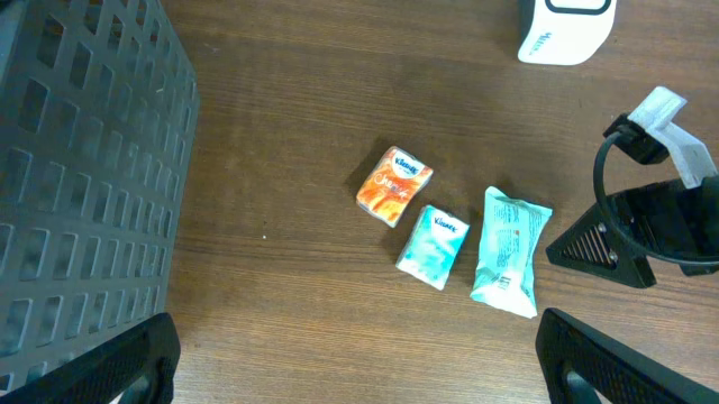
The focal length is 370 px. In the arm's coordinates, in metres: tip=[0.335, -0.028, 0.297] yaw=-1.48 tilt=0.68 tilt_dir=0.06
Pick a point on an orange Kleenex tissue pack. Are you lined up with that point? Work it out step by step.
Orange Kleenex tissue pack: at (398, 178)
Going straight down, the gripper lands at: (351, 297)
Offset right in the picture ≈ 0.049 m
Offset up in the picture ≈ 0.126 m
Picture right, in the arm's axes = (cos(yaw), sin(yaw)) = (cos(-1.48), sin(-1.48)) = (0.091, -0.996)
Picture up, in the arm's axes = (-sin(yaw), cos(yaw)) = (0.996, 0.091)
Move = offset right × picture right + offset up × picture up = 0.049 × (0.091, -0.996) + 0.126 × (0.996, 0.091) = (0.130, -0.037) m
Target = tip + move = (0.335, -0.028) + (0.130, -0.037) = (0.465, -0.065) m
Length of the move = √(0.130² + (-0.037)²) = 0.135 m
Lined up (within 0.02 m)? 0.135 ≥ 0.02, so no
